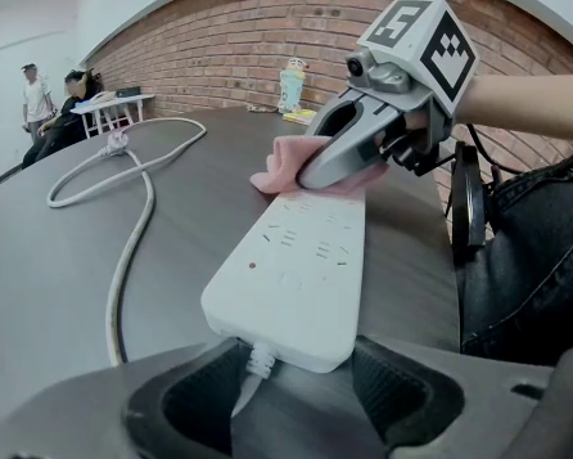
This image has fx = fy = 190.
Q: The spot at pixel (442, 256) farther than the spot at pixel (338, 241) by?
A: Estimated 5.2 cm.
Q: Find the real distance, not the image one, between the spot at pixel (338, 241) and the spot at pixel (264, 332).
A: Somewhere around 8.6 cm.
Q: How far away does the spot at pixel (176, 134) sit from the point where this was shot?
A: The depth is 39.2 cm.
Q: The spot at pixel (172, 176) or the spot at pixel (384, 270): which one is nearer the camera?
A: The spot at pixel (384, 270) is in front.
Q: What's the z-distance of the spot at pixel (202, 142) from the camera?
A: About 36.2 cm.
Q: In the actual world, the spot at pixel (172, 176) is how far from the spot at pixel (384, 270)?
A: About 28.1 cm, straight-line.
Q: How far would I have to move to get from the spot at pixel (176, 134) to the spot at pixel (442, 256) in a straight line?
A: My estimate is 54.2 cm.
